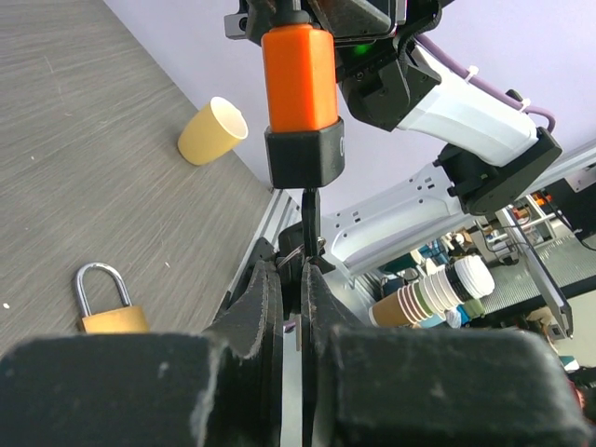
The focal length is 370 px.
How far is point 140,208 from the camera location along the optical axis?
49.4 centimetres

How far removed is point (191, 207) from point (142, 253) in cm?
13.7

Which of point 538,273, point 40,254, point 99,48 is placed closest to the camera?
point 40,254

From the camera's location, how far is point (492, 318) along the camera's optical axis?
4507 mm

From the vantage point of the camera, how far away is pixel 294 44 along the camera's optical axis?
9.2 cm

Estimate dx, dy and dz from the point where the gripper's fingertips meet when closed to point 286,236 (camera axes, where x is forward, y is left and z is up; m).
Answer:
(0.389, 0.015, 0.003)

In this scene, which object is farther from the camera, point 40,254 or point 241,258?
point 241,258

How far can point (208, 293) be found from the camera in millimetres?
517

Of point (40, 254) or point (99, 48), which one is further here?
point (99, 48)

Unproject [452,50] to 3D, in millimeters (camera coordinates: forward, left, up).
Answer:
(645, -273, 311)

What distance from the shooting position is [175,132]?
25.18 inches

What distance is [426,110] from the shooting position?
1.068 feet

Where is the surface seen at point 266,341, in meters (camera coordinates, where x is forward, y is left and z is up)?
(0.072, 0.006, -0.023)

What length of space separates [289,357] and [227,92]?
52.6 centimetres

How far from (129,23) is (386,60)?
63.2 centimetres

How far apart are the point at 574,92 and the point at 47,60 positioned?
86.4 centimetres

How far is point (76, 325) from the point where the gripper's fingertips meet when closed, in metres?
0.31

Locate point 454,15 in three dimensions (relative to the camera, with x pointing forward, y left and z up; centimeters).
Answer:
(61.2, -26.4, 35.6)

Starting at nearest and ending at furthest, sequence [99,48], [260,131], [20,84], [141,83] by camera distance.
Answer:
[20,84], [99,48], [141,83], [260,131]

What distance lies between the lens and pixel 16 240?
0.35 m

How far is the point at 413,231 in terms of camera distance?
0.85m

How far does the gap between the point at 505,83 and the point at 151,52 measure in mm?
676

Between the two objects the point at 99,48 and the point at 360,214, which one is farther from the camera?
the point at 99,48

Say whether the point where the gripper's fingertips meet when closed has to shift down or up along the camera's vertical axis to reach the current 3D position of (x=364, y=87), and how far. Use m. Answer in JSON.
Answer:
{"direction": "up", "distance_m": 0.126}

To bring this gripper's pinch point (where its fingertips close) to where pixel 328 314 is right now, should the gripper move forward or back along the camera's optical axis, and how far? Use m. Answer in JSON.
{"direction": "back", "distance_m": 0.060}

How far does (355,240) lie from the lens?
505 millimetres

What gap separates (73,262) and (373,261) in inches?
26.69
